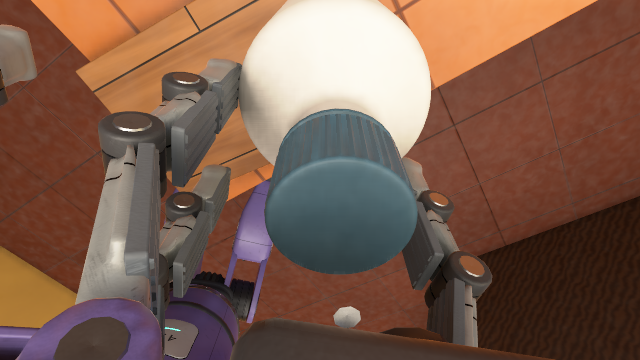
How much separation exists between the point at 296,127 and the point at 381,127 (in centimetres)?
2.5

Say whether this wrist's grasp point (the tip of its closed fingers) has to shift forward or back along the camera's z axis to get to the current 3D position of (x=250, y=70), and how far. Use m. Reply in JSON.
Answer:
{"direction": "back", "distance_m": 0.022}

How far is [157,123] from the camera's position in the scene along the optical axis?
0.086 m

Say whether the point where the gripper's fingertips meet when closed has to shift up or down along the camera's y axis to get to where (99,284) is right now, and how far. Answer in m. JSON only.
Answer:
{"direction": "down", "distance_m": 0.020}

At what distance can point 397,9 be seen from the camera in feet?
1.280

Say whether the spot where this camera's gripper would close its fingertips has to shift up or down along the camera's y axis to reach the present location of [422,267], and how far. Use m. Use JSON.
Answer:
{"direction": "down", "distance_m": 0.034}

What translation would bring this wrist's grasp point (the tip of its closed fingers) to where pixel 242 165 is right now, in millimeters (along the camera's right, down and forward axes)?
(-110, -19, 335)

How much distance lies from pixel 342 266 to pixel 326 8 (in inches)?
3.60

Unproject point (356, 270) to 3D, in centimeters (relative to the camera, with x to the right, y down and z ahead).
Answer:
(1.0, 2.5, 9.1)

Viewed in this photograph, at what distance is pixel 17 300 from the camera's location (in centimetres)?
182.1

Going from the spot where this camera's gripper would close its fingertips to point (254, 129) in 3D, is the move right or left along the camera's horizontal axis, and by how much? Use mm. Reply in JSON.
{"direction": "left", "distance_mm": 25}

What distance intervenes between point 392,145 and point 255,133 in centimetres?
7.2

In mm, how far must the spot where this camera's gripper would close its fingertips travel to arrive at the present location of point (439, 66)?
344

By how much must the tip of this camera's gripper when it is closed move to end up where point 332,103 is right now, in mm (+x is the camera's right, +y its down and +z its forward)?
(7, -22, -47)

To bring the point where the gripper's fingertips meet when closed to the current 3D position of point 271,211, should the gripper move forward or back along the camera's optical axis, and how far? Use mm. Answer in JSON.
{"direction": "back", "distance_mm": 74}

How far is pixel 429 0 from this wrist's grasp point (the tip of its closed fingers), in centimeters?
33.4

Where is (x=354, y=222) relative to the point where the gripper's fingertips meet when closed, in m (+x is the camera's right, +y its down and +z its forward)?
(0.012, 0.013, -0.073)

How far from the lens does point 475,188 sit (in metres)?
1.625

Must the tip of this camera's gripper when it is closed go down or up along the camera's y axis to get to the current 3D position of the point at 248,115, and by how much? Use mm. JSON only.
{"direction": "up", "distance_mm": 25}

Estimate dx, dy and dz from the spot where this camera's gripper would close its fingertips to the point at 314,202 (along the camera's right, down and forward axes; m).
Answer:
(0.002, 0.008, -0.076)
